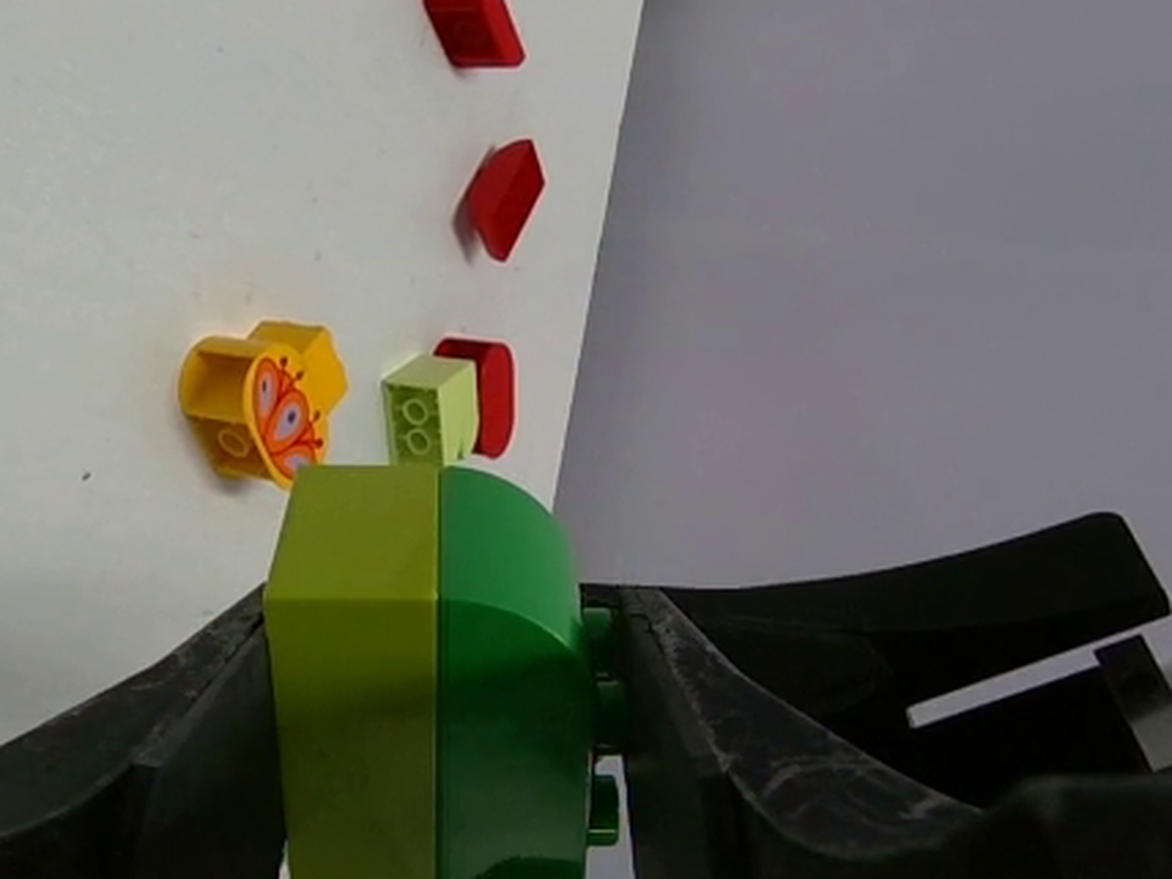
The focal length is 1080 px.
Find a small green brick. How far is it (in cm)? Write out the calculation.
Location: (431, 395)
Endpoints: (387, 410), (477, 410)
Apparent size = 477 - 387 = 90 px
Actual size ≈ 4.6 cm
Depth = focal length * actual size / apparent size = 1080 * 4.6 / 90 = 55.2 cm
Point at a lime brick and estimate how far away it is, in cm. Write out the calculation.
Location: (351, 587)
Endpoints: (280, 726), (433, 716)
Apparent size = sqrt((433 - 280)^2 + (726 - 716)^2) = 153 px
Actual size ≈ 1.8 cm
Depth = focal length * actual size / apparent size = 1080 * 1.8 / 153 = 12.7 cm
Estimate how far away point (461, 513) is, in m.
0.14
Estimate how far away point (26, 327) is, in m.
0.34
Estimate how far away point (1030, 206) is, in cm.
70.4
